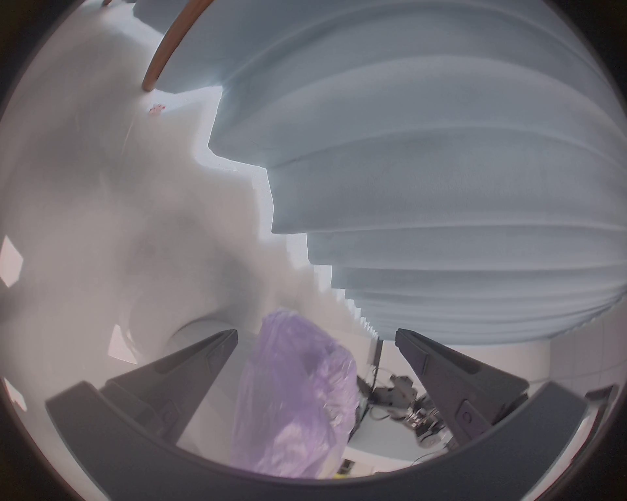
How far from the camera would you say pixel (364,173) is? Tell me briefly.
The camera is 25.4 cm from pixel (364,173).

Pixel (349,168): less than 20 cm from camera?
no

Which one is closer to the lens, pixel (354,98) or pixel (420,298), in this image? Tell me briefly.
Should be pixel (354,98).

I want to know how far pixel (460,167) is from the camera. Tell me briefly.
It's 18.5 cm away.

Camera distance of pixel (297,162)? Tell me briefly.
Pixel (297,162) sits about 30.2 cm away.

